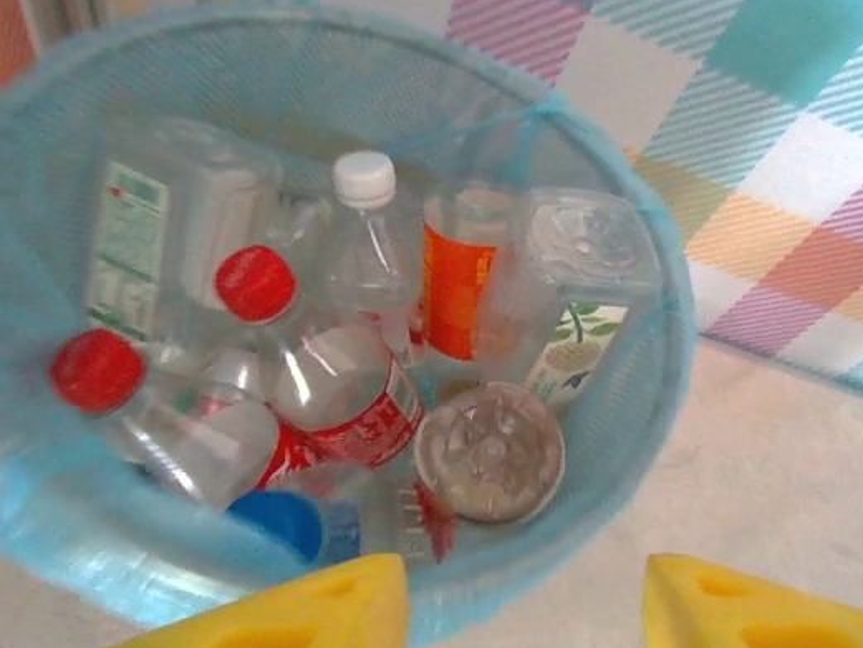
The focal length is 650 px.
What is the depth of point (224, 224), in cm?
28.5
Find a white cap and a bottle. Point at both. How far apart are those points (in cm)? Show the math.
White cap: at (361, 174), depth ~ 34.3 cm
Bottle: at (337, 382), depth ~ 31.9 cm
Gap in the image plane ~ 10.8 cm
Depth gap = 34.3 - 31.9 = 2.4 cm
Total distance = sqrt(gap in the image plane**2 + depth gap**2) = sqrt(10.8**2 + 2.4**2) = 11.1 cm
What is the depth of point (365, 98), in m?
0.33
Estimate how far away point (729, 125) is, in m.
0.49
